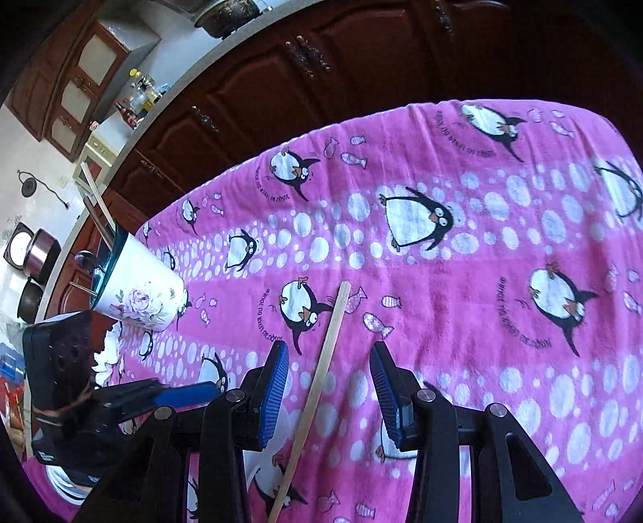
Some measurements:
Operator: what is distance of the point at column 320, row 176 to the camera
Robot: 21.2 centimetres
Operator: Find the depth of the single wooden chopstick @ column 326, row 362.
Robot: 16.1 centimetres
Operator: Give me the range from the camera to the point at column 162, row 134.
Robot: 68.9 centimetres
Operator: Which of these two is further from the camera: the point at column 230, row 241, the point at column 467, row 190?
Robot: the point at column 230, row 241
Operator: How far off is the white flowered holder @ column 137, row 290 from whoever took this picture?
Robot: 24.0 centimetres
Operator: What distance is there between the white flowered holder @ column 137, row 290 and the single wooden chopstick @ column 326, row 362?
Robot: 24.6 centimetres
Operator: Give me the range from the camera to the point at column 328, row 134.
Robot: 20.1 centimetres
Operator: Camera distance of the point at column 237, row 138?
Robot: 75.6 centimetres
